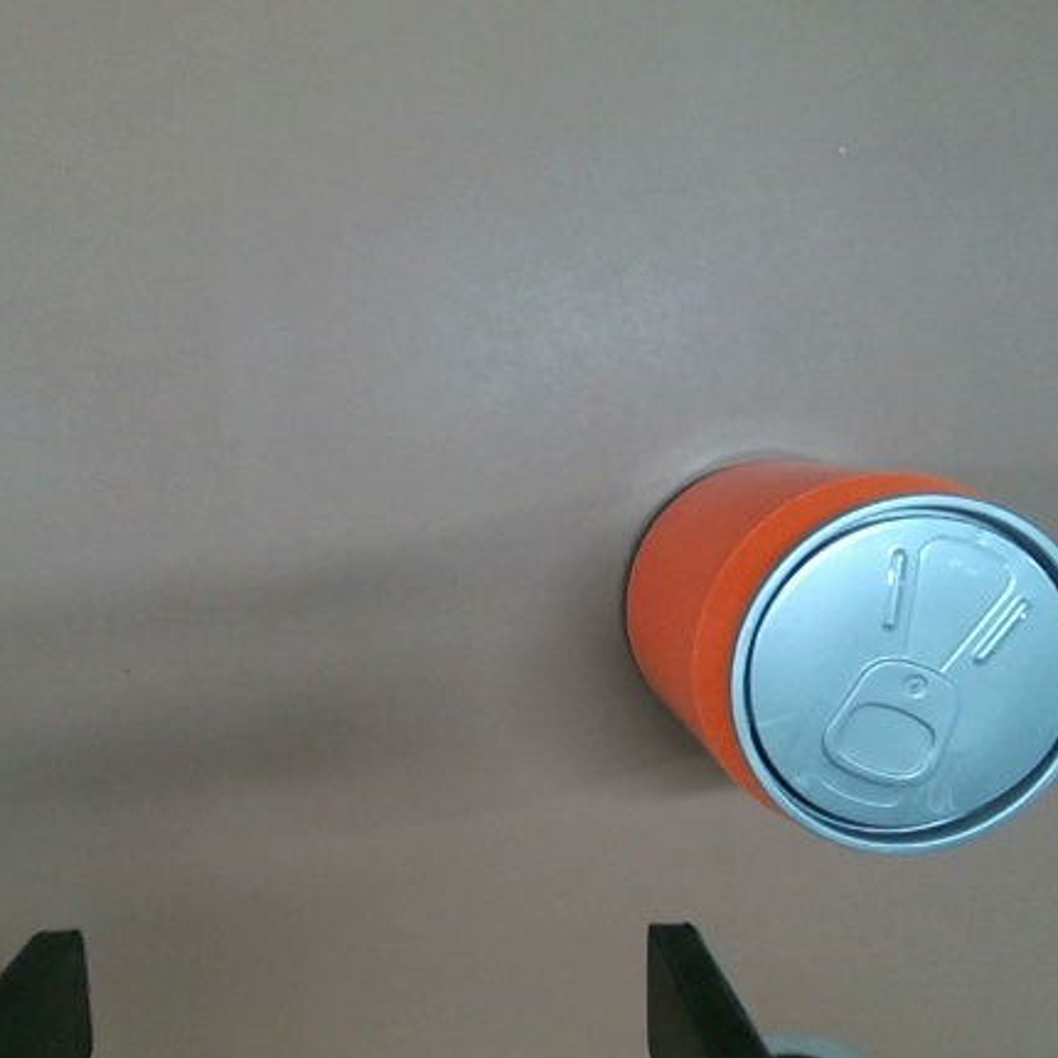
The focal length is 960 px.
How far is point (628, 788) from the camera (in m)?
0.646
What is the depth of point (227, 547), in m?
0.623
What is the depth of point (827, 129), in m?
0.573
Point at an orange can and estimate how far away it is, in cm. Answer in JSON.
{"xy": [877, 645], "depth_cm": 41.9}
